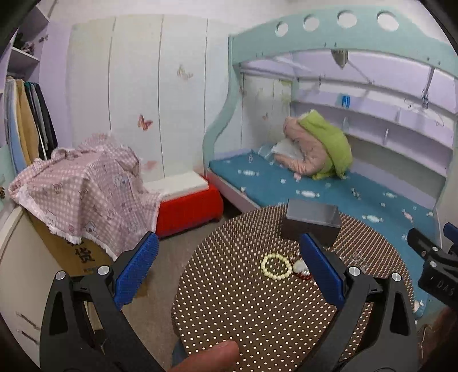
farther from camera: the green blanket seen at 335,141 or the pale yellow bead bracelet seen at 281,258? The green blanket
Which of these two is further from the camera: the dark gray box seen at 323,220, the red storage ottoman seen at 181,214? The red storage ottoman
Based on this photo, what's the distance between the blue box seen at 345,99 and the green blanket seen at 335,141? Approx. 54.2 centimeters
